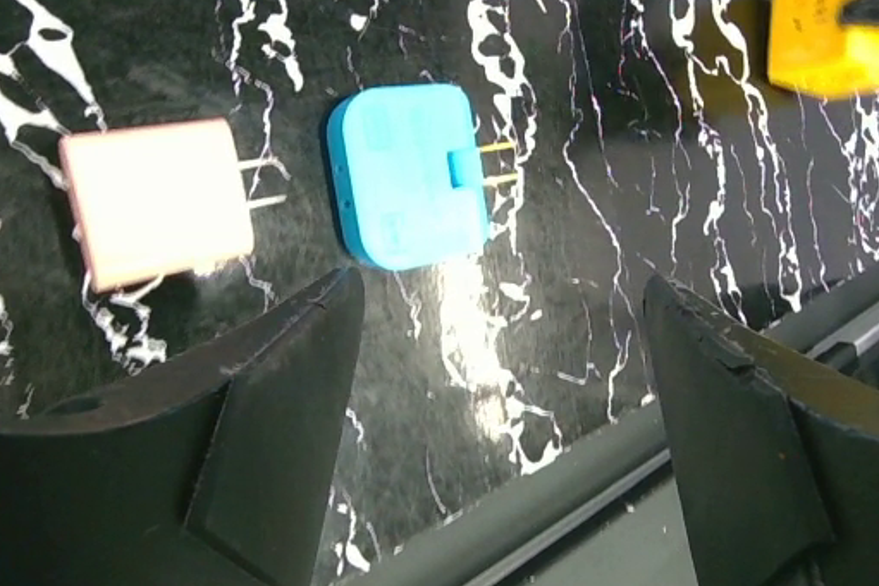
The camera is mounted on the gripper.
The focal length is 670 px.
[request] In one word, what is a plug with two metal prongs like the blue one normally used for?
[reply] Charging
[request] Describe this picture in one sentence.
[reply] A robot gripper's two dark fingers reach over a black surface with white marble-like veins, where a pale pink-white plug and a blue plug lie near a partly visible yellow object.
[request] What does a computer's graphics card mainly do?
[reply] Renders images for the display
[request] Tell me which way, left or right, the TCP should go for the blue plug near (405, 174).
[reply] Left.
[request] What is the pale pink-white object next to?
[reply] It is next to the blue plug.
